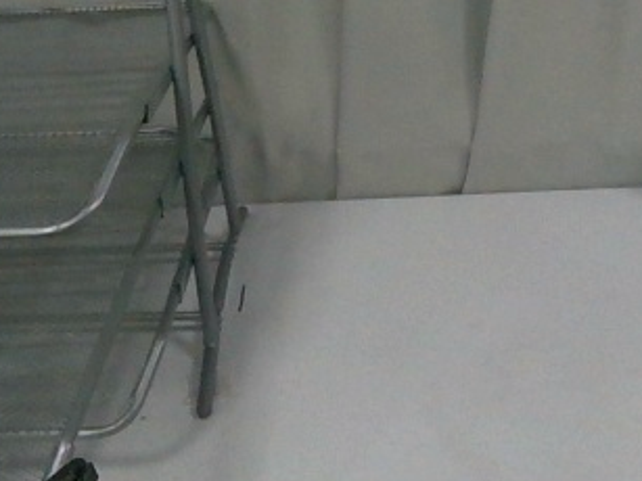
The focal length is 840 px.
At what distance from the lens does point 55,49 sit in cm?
68.5

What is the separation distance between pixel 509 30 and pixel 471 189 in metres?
0.154

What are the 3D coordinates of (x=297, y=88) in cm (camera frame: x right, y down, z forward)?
(-1.9, -12.7, 70.7)

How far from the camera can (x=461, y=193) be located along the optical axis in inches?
30.39

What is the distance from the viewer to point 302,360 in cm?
56.0

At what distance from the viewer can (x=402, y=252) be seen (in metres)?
0.685

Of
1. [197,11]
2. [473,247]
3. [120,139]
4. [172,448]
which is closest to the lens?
[120,139]

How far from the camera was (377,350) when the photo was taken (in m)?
0.570

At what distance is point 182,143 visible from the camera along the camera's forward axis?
0.516 m

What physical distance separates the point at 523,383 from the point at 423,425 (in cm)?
7.8

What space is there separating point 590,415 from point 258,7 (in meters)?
0.399

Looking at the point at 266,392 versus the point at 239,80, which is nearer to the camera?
the point at 266,392

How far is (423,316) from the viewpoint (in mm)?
604

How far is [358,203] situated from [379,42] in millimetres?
152

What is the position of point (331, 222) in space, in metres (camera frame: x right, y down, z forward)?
(0.009, -0.015, 0.735)

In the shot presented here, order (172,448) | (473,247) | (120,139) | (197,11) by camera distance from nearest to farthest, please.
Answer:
(120,139) < (172,448) < (197,11) < (473,247)

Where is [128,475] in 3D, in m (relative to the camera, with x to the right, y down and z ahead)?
(-0.109, 0.134, 0.470)

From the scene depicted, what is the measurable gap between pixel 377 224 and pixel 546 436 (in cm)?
28.9

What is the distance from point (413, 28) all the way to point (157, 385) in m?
0.350

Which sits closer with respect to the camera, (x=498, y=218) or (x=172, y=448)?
(x=172, y=448)

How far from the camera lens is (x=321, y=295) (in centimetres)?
63.1

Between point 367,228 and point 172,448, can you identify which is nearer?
point 172,448

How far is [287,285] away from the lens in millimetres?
648
